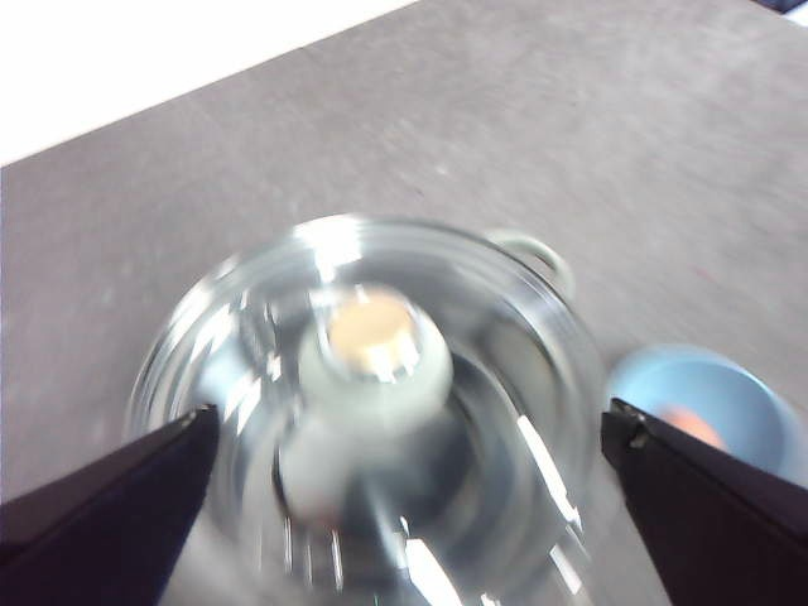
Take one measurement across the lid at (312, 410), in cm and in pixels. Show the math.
Actual span: about 24.0 cm
Edges: (130, 410), (596, 410)
Span in pixels = 596 - 130 = 466 px
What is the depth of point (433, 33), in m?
0.73
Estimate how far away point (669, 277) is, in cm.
50.3
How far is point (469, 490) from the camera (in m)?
0.30
